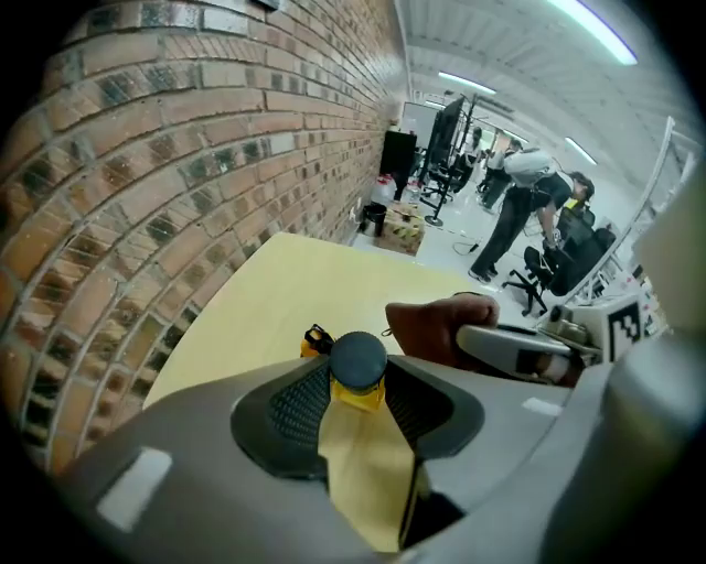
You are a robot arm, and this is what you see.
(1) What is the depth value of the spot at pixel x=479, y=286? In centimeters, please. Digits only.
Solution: 146.6
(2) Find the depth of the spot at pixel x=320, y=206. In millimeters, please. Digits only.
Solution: 769
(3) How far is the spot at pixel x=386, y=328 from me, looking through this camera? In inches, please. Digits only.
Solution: 12.6
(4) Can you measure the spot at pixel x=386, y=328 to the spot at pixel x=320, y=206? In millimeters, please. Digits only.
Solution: 676
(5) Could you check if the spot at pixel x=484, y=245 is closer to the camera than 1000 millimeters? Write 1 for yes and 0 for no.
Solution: 0
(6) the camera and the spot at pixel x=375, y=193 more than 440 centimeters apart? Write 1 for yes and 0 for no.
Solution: 0
